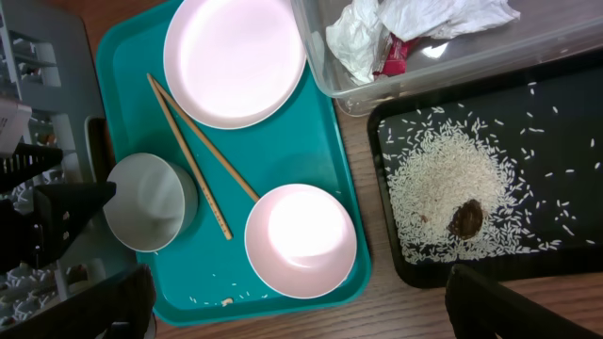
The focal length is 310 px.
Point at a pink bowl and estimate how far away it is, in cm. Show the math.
Location: (300, 234)
Edges: (301, 185), (301, 298)
Size in the image = 298 - 185 = 113 px
Real size: about 11.8 cm
Distance = focal length * real size / size in the image = 310 * 11.8 / 113 = 32.4 cm
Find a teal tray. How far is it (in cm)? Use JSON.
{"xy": [287, 151], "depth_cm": 36.5}
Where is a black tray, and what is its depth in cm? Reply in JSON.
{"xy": [497, 97], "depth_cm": 30.5}
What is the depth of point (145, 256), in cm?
41.5
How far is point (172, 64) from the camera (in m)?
0.38
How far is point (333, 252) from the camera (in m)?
0.34
